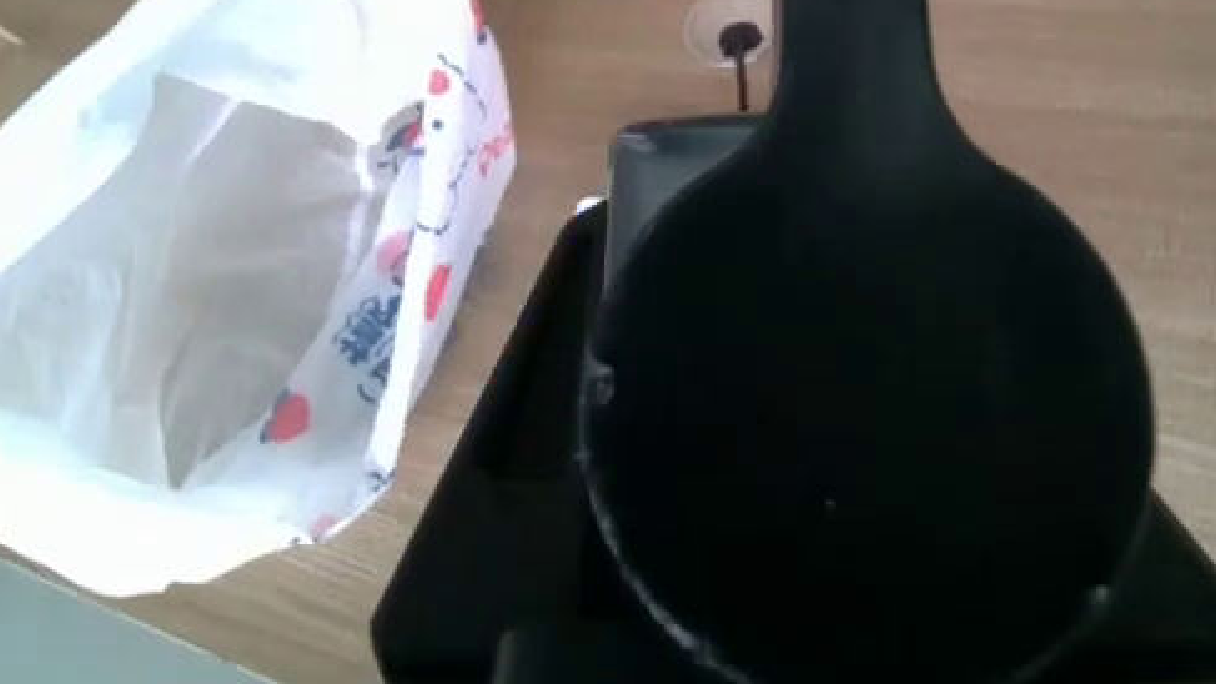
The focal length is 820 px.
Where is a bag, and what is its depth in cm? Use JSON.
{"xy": [173, 273], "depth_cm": 47.3}
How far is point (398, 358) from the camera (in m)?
0.361
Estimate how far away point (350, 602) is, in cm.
38.1
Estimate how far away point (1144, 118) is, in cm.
38.9
